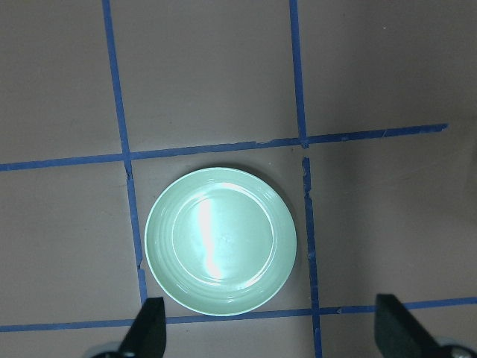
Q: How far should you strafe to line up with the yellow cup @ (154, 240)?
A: Not in view.
Q: How deep is the green plate relative to the fingertips, in the gripper's pointing direction?
A: Roughly 12.5 inches.
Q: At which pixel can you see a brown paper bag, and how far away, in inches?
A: Not in this picture.
